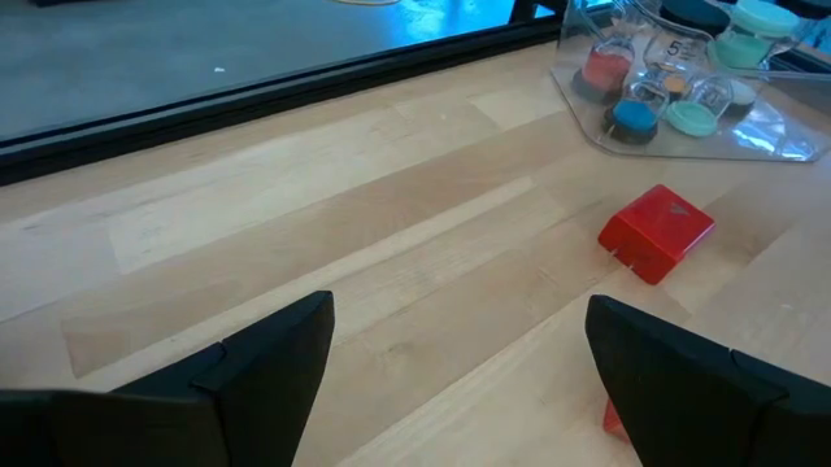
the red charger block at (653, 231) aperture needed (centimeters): 4.3
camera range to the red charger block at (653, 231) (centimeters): 25.6
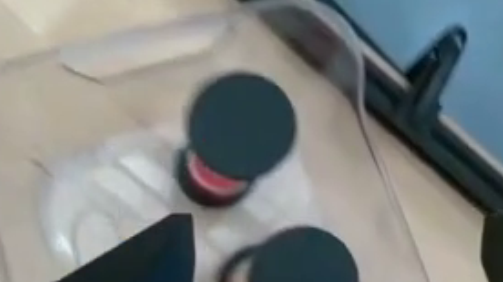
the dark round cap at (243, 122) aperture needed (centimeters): 4.4
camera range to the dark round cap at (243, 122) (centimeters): 24.5
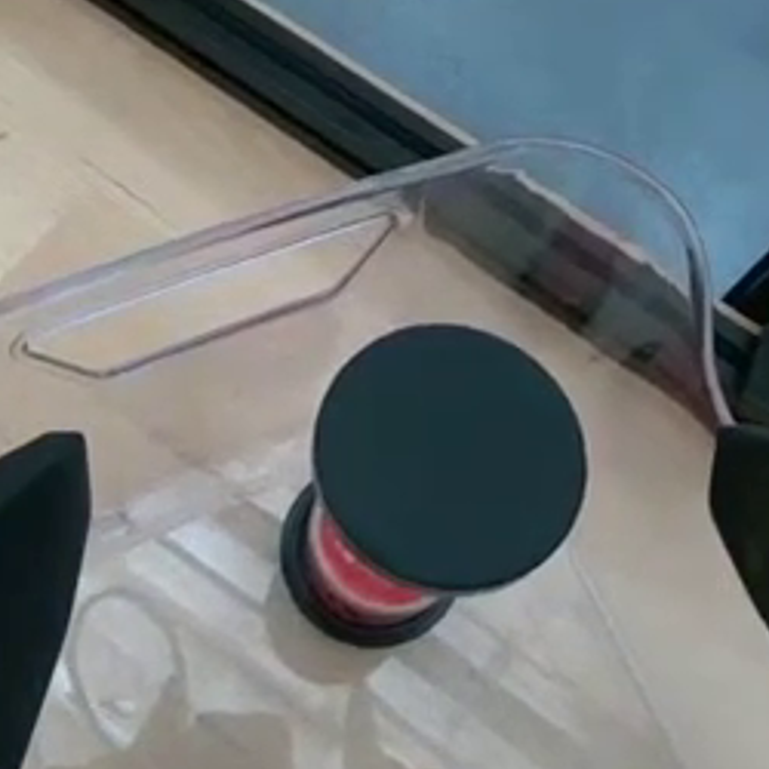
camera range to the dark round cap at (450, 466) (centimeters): 16.7
